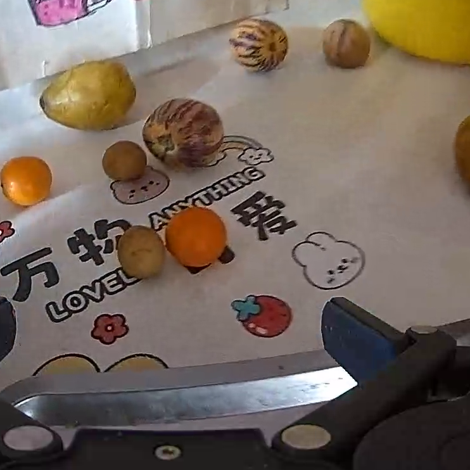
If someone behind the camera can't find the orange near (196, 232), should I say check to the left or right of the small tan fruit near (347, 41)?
Left.

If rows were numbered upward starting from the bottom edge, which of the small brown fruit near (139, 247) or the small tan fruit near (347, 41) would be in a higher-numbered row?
The small tan fruit.

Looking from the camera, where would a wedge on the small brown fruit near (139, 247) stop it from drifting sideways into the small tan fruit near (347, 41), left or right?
Right.

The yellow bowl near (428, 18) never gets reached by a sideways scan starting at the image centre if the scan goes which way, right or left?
Left.

